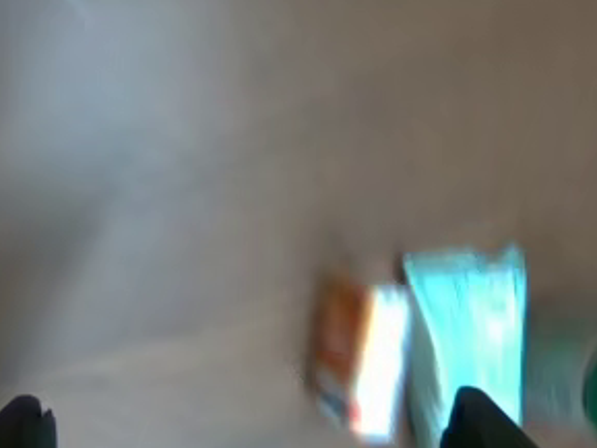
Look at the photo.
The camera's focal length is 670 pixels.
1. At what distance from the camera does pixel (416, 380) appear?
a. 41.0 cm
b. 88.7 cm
a
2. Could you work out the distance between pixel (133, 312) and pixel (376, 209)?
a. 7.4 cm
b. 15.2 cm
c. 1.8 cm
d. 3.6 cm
b
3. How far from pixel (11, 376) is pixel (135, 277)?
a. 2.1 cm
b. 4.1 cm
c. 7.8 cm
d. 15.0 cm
c
